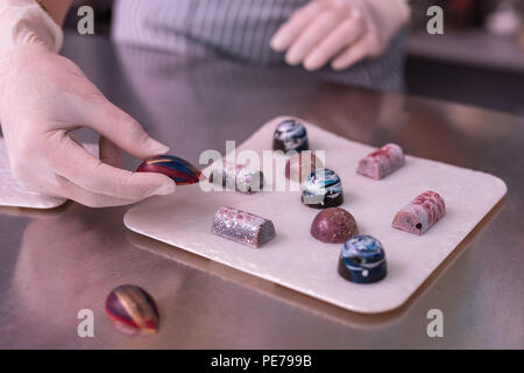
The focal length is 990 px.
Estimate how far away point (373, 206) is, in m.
0.62
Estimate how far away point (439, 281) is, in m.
0.56
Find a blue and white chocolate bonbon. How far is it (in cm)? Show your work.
Location: (362, 260)
Endpoints: (353, 237), (372, 282)
Size in the image = √((372 − 353)² + (282 − 237)²) = 49 px
Actual size ≈ 2.7 cm
Distance = focal length × actual size ÷ size in the image = 990 × 2.7 ÷ 49 = 54.6 cm
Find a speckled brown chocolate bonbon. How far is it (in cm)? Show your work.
Location: (333, 226)
Endpoints: (311, 226), (356, 225)
Size in the image = √((356 − 311)² + (226 − 225)²) = 45 px
Actual size ≈ 2.7 cm
Distance = focal length × actual size ÷ size in the image = 990 × 2.7 ÷ 45 = 59.4 cm
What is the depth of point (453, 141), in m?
0.74
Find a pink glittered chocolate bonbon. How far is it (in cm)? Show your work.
Location: (242, 226)
Endpoints: (213, 219), (274, 236)
Size in the image = √((274 − 213)² + (236 − 219)²) = 63 px
Actual size ≈ 3.7 cm
Distance = focal length × actual size ÷ size in the image = 990 × 3.7 ÷ 63 = 58.1 cm
